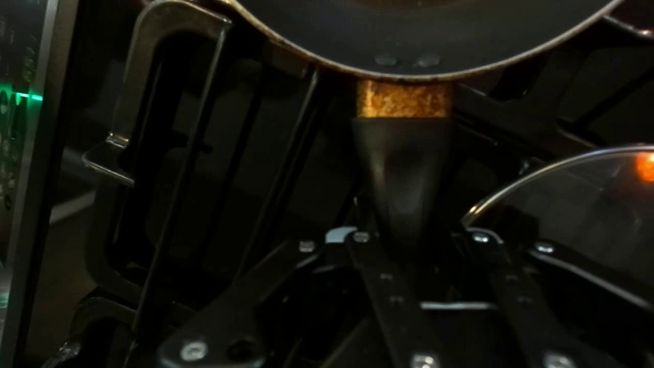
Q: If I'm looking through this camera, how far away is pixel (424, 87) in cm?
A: 14.4
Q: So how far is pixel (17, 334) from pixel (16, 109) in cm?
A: 19.5
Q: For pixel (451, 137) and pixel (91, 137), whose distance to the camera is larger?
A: pixel (91, 137)
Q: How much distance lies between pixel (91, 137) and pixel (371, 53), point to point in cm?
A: 22.4
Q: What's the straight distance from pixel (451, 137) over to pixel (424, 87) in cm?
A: 2.3
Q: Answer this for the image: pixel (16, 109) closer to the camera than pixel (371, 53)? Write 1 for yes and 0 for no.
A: 0
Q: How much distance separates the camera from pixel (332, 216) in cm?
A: 28.5
